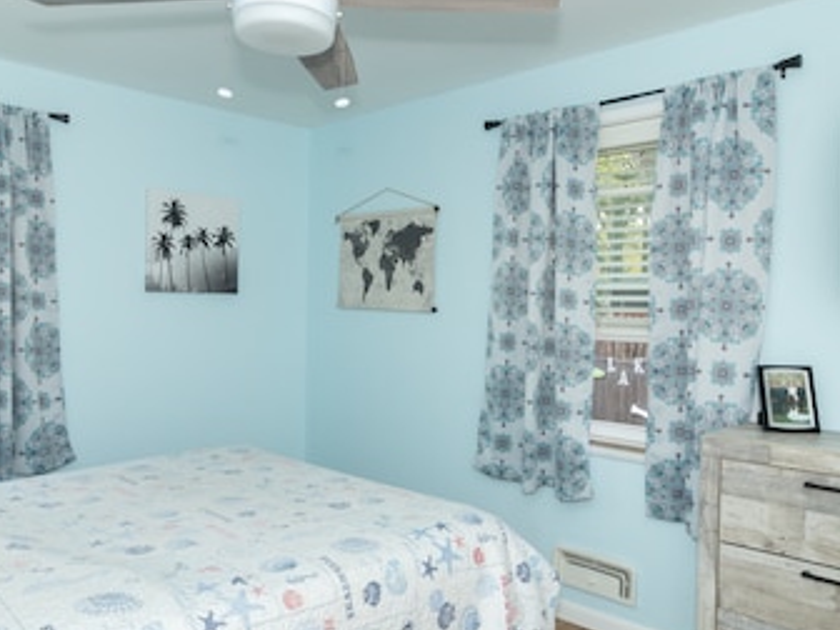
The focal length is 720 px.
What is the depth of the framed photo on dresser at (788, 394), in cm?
250.8
